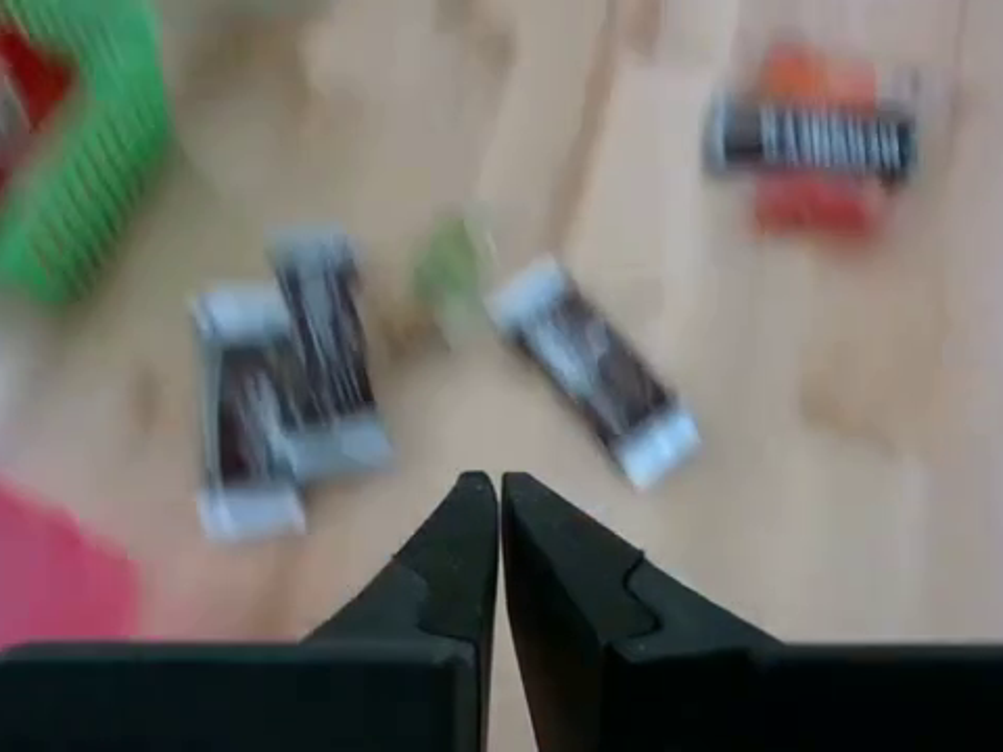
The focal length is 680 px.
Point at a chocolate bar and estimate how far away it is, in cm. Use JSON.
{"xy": [552, 324], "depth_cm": 23.3}
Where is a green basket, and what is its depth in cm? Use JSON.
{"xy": [38, 247], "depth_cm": 21.4}
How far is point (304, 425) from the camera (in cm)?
21.9
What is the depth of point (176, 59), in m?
0.296
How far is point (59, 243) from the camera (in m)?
0.223
